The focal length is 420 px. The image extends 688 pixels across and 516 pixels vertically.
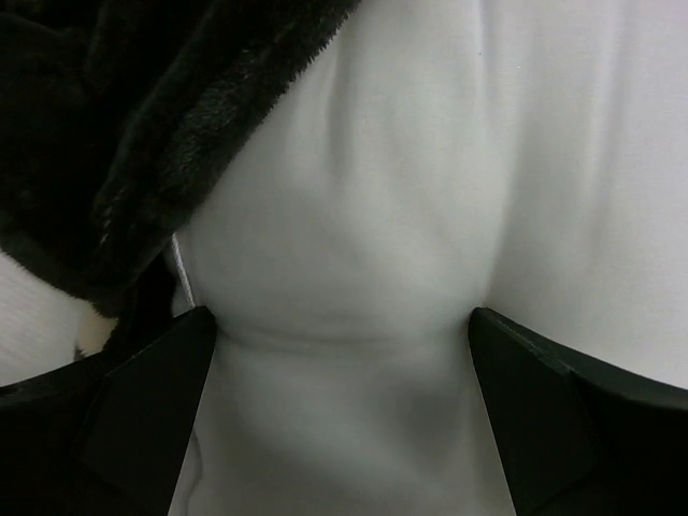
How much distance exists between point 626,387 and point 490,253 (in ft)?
0.236

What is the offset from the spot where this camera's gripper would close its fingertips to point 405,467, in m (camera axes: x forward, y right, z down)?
(0.001, 0.026, 0.057)

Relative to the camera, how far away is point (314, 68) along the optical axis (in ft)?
0.430

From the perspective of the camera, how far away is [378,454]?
0.489 ft

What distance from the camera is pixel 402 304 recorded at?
14.0cm

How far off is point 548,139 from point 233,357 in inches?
5.06

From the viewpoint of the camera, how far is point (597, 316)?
0.139m

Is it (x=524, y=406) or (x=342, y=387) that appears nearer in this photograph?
(x=524, y=406)

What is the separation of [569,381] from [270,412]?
0.332 ft

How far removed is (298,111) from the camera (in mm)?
132

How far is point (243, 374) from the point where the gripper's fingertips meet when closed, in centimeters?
4.0

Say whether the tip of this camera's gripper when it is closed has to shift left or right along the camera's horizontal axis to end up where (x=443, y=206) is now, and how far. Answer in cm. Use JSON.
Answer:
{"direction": "right", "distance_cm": 3.6}

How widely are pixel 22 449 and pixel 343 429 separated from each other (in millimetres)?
104

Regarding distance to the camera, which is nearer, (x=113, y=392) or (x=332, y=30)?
(x=113, y=392)

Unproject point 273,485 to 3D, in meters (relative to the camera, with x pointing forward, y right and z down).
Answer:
(0.150, -0.024, 0.082)

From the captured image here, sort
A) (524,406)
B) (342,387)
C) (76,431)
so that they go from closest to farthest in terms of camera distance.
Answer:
(76,431)
(524,406)
(342,387)

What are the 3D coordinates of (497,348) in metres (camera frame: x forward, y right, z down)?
(0.122, 0.045, 0.027)

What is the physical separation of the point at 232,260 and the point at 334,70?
0.069m

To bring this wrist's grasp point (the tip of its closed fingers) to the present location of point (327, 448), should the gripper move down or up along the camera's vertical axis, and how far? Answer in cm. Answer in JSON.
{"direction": "down", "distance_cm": 4.9}

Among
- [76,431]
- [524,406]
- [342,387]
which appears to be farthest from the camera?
[342,387]

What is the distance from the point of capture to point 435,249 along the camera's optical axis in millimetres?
138

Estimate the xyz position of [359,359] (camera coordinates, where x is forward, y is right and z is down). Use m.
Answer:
(0.146, 0.006, 0.036)

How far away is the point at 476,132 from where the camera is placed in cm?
13.3

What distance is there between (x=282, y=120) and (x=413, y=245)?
0.188 feet

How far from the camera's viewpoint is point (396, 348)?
0.477ft

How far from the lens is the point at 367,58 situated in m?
0.128

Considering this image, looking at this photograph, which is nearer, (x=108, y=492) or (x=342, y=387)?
(x=108, y=492)
